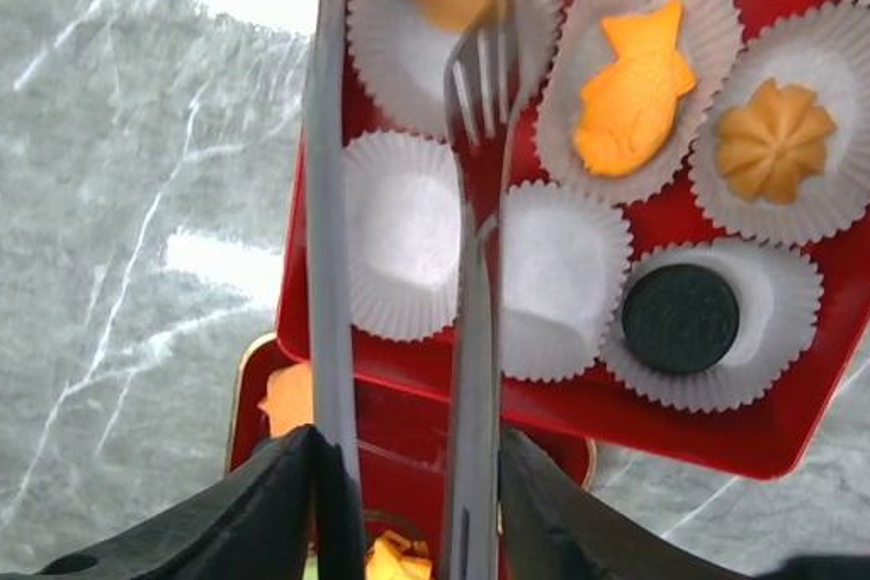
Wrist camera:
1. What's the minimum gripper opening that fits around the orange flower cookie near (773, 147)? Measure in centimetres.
About 4.1cm.
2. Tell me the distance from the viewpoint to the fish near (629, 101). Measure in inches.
About 9.6in.
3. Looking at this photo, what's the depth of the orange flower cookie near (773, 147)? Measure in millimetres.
About 244mm.
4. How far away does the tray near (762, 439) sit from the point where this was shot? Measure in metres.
About 0.251m.
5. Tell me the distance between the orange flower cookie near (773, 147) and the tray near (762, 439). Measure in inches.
About 4.3in.
